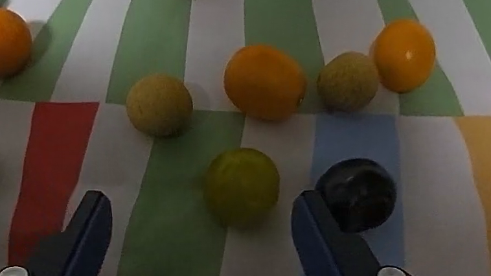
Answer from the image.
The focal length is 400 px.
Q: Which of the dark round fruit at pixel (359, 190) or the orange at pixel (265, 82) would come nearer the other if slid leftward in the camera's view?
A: the dark round fruit
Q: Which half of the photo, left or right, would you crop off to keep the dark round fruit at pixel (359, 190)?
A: left
